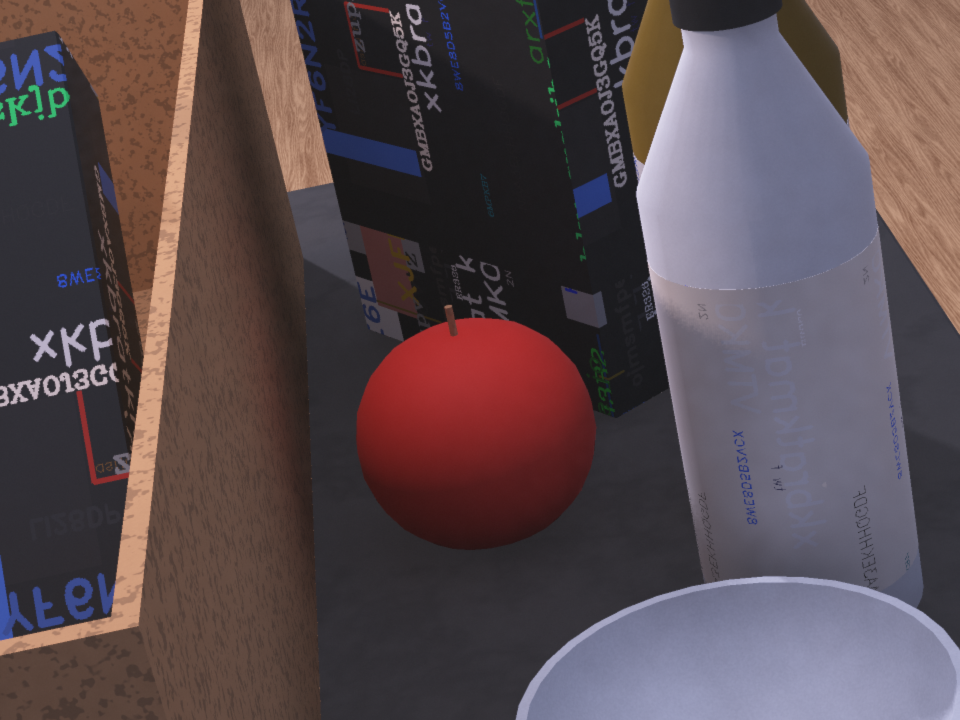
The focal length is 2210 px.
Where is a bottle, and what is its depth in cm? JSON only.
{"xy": [775, 315], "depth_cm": 60.2}
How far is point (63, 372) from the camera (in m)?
0.626
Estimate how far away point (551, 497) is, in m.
0.715
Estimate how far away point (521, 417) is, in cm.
70.2
